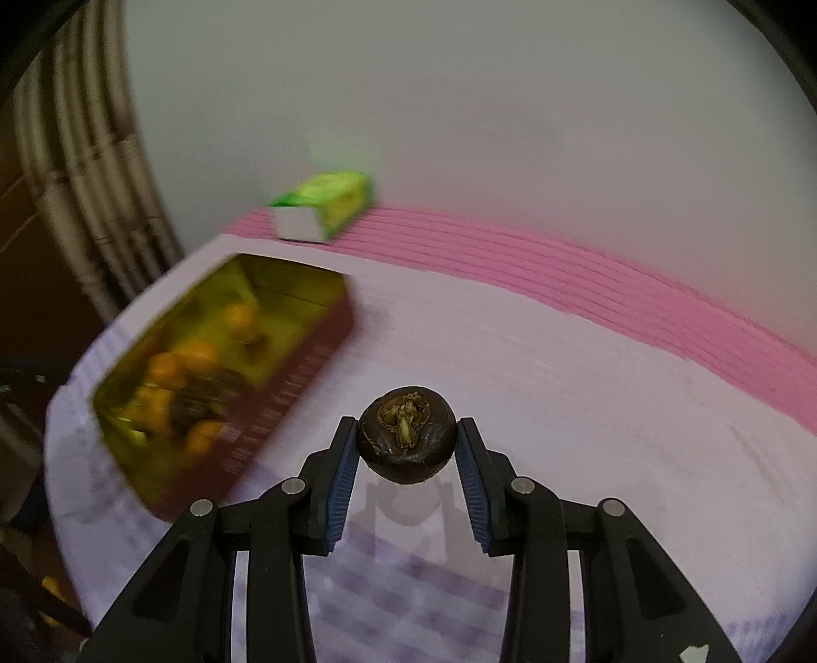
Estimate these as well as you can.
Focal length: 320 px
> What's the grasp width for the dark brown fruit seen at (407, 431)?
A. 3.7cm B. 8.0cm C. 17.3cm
A
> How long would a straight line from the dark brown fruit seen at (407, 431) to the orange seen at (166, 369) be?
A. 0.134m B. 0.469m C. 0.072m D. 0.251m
D
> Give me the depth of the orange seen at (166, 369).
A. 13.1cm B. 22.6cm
B
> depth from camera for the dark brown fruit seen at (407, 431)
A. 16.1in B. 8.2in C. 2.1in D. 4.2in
D
